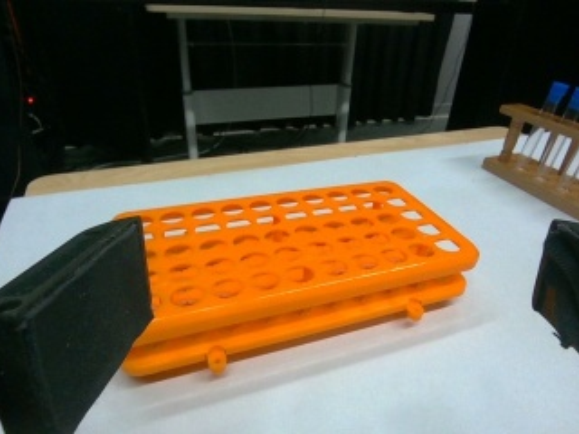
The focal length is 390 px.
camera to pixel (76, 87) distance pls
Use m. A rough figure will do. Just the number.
1.70

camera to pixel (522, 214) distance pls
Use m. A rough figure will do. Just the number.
0.42

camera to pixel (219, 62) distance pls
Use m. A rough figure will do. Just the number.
1.91

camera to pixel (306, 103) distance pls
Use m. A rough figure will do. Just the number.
1.93

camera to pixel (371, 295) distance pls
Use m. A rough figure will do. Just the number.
0.26

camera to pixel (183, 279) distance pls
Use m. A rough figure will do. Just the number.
0.24

